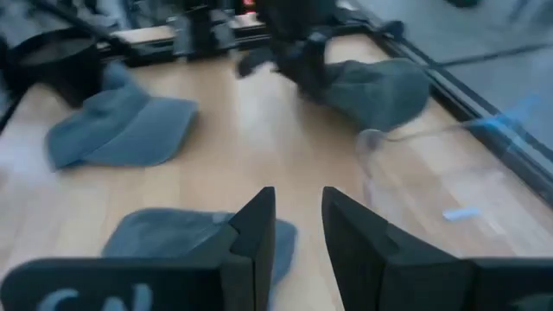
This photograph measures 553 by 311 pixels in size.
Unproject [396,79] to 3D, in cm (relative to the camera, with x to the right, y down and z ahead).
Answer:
(15.0, -9.4, 34.6)

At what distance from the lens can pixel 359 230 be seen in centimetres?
7.2

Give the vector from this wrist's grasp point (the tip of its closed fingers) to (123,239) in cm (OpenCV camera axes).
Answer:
(-15.9, 6.3, 16.5)

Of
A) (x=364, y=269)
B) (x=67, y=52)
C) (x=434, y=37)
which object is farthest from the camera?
(x=434, y=37)

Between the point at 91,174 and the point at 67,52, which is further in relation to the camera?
the point at 67,52

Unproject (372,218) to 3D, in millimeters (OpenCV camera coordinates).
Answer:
(27, 17, 78)

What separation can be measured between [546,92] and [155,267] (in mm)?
2718

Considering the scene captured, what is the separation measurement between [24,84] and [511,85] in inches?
104.56

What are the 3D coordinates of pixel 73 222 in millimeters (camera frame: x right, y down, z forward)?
(-245, 81, 339)

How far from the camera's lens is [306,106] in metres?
0.477

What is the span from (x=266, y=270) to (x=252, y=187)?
29.4cm

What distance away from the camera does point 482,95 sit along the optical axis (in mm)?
1940

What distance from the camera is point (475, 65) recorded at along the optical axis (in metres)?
2.195

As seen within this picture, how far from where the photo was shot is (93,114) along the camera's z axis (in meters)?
0.409

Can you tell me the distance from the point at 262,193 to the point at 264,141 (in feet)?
1.071

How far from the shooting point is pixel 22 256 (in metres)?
0.311

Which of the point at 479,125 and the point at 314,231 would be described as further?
the point at 479,125

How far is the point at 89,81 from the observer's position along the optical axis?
46.5 cm

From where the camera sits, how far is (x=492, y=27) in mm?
2609

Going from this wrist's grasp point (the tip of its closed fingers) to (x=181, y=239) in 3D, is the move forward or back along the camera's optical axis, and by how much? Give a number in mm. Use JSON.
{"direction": "forward", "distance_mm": 180}

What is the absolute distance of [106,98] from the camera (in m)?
0.429

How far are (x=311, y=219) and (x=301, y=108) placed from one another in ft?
0.692

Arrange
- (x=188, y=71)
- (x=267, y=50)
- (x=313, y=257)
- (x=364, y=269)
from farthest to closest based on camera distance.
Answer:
1. (x=188, y=71)
2. (x=267, y=50)
3. (x=313, y=257)
4. (x=364, y=269)

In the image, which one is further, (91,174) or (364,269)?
(91,174)

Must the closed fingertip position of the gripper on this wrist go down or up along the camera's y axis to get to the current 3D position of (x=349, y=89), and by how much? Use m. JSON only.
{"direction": "up", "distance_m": 0.104}

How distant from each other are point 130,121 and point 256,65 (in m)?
0.206

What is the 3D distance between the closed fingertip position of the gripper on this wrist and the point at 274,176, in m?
0.268
